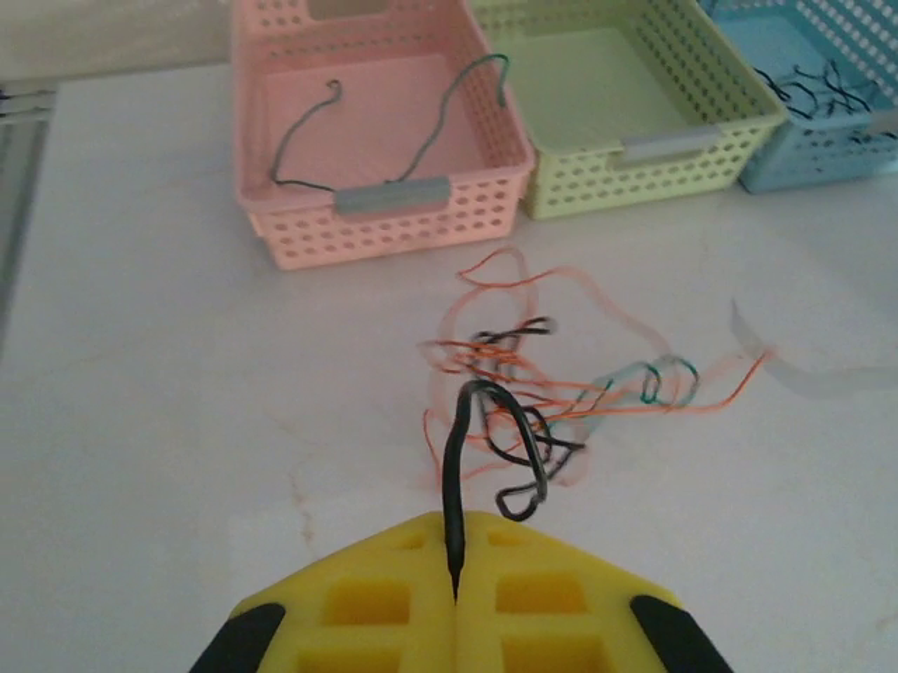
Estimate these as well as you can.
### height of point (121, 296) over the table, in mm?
0 millimeters

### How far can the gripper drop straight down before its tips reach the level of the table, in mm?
248 millimeters

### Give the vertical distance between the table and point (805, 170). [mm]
28 millimeters

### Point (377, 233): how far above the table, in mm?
36 millimeters

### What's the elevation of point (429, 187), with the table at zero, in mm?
82 millimeters

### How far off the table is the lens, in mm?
346 millimeters

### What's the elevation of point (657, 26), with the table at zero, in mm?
43 millimeters

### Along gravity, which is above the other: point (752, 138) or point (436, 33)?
Point (752, 138)

